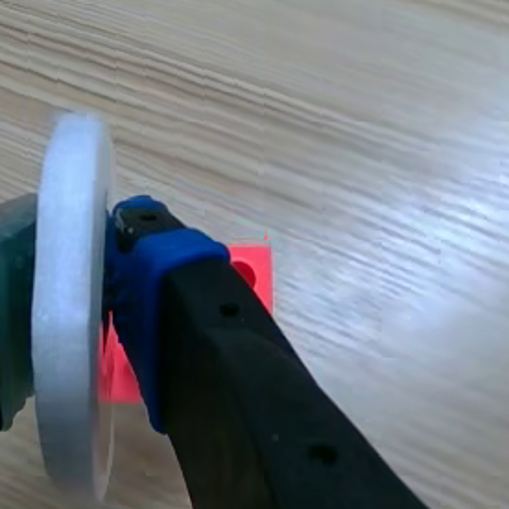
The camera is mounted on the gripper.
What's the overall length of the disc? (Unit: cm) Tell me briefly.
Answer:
Around 5.3 cm long.
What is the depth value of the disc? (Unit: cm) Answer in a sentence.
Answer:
It's roughly 9.8 cm from the lens.
